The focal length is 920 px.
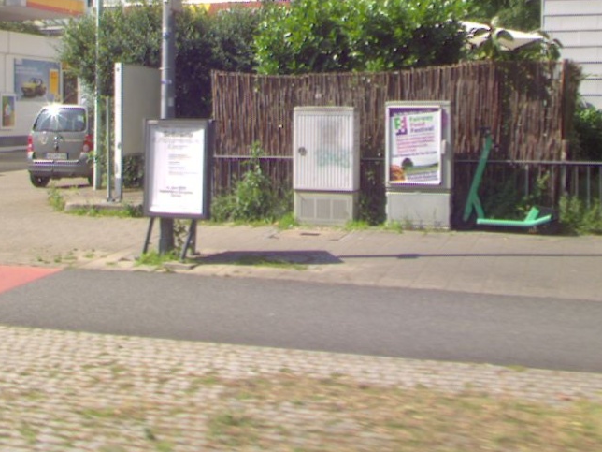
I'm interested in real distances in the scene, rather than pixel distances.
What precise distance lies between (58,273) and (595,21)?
11.0 metres

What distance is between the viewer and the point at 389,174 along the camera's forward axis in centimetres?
1083

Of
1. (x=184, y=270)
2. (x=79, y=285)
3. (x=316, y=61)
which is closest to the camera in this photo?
(x=79, y=285)

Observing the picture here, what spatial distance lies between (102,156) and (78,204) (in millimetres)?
1850

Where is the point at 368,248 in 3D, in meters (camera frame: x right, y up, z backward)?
(0.69, -0.21, -9.62)

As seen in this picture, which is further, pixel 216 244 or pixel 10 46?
pixel 10 46

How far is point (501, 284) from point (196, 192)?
291 centimetres

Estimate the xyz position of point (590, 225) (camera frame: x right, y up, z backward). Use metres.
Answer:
(3.25, 0.03, -10.60)

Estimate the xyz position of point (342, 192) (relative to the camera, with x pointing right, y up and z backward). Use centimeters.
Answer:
(50, 40, -1112)

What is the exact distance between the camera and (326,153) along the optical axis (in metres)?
11.1

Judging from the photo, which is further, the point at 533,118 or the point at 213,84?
the point at 213,84

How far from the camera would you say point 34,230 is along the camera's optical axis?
11.2 m

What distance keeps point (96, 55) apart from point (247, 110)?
4.21m

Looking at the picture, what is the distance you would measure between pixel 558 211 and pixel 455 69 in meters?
2.54

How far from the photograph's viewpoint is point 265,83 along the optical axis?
38.3 feet

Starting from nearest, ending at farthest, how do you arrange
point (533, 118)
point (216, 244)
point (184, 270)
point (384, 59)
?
point (184, 270) < point (216, 244) < point (533, 118) < point (384, 59)

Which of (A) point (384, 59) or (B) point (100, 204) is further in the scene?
(B) point (100, 204)

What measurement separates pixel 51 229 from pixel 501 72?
5.74 metres

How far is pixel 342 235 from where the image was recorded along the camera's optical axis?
1063cm

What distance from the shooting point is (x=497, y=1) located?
147ft

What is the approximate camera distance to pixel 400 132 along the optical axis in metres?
10.8

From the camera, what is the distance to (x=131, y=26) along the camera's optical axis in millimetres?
14318

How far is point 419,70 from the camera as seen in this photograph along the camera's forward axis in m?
11.2
